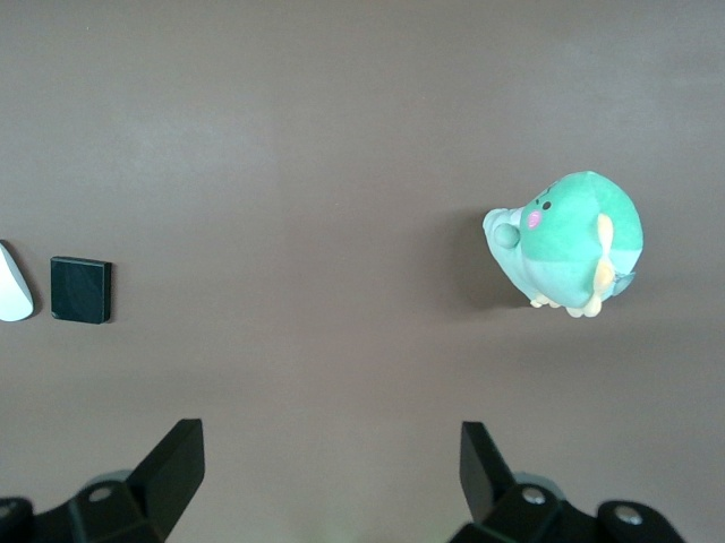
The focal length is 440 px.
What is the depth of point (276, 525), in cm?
64.3
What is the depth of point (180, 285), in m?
0.585
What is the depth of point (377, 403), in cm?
60.2
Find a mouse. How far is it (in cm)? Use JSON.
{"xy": [13, 289], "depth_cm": 58.4}
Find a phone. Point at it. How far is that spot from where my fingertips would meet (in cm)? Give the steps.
Where the fingertips would meet: pixel (336, 432), depth ≈ 16.4 cm
Phone: pixel (80, 291), depth ≈ 57.7 cm
Ahead = object depth - fingertip depth = 57.7 - 16.4 = 41.3 cm
Right of the fingertips ≈ -36.7 cm
Down from the fingertips ≈ -3.6 cm
Total distance = √(ahead² + right² + down²) = √(41.3² + (-36.7)² + (-3.6)²) = 55.4 cm
